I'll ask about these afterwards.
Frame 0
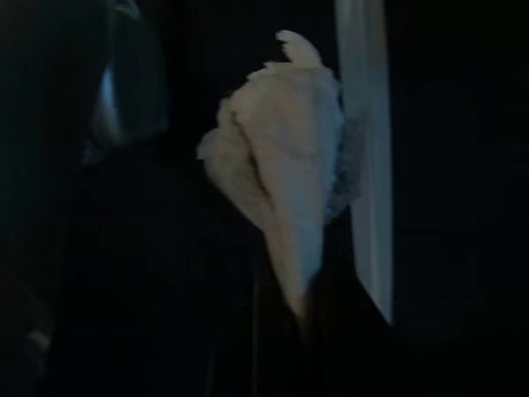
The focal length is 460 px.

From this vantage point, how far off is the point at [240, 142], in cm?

Roughly 9.5 cm.

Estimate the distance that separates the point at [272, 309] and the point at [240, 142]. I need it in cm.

It comes to 3.6 cm.

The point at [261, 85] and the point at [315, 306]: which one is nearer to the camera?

Going with the point at [315, 306].

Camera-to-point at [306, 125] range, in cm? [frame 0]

Roughly 9.0 cm.

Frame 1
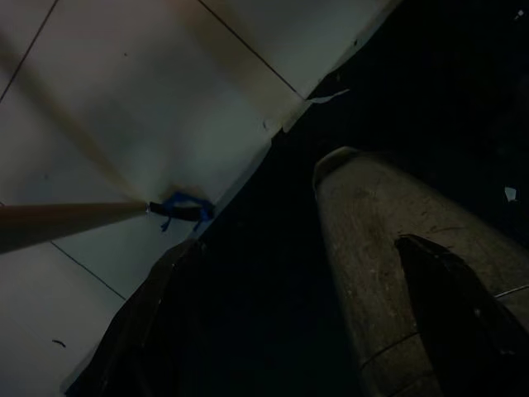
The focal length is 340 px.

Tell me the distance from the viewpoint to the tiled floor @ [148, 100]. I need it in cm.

Roughly 45.9 cm.

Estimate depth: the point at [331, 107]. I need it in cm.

Around 44.2 cm.

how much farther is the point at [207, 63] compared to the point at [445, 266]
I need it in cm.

36.1 cm, approximately.

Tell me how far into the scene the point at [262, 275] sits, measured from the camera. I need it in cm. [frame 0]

The point at [262, 275] sits about 8.1 cm away.

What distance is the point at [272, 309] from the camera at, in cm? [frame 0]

7.5 cm from the camera.

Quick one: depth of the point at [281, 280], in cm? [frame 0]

7.9 cm from the camera.

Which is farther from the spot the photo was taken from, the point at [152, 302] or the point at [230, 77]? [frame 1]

The point at [230, 77], I'd say.

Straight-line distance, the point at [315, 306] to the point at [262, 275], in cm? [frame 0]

About 1.1 cm, straight-line.

